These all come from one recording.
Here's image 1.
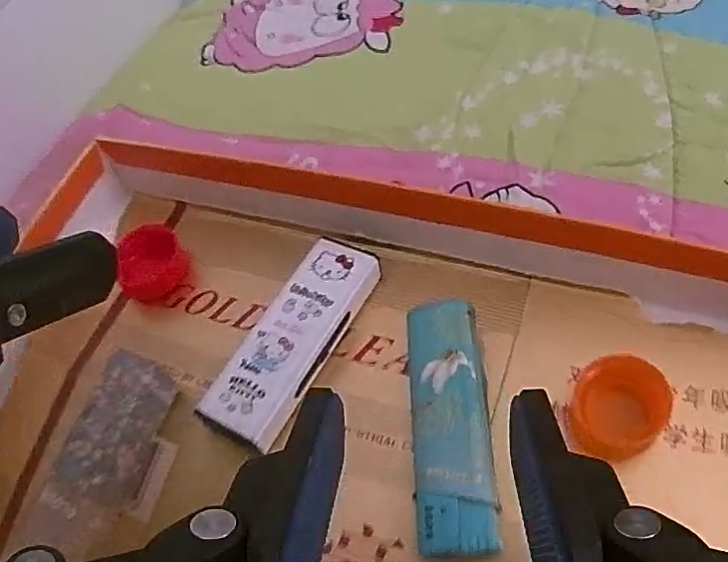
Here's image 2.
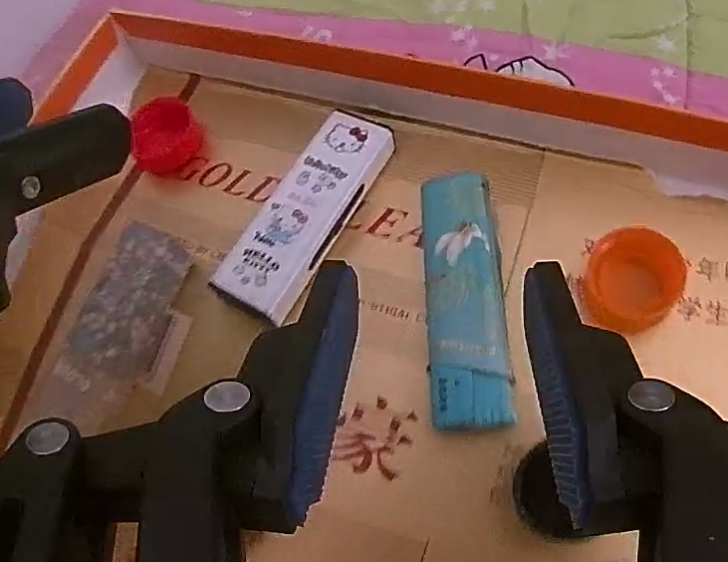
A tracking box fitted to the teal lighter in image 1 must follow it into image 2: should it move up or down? up
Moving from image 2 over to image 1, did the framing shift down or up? up
